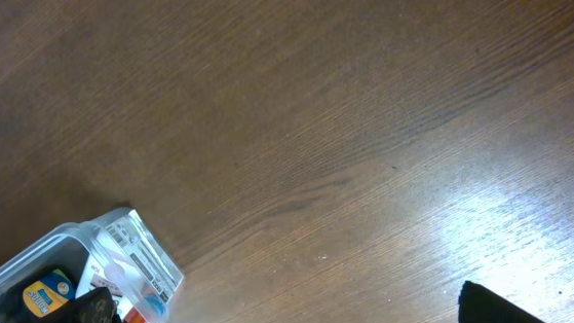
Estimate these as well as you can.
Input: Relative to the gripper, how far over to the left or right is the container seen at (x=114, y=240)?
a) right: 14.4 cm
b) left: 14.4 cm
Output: b
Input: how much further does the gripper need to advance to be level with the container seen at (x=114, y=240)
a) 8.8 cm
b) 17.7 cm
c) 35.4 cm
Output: b
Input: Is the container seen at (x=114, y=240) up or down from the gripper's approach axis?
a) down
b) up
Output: a
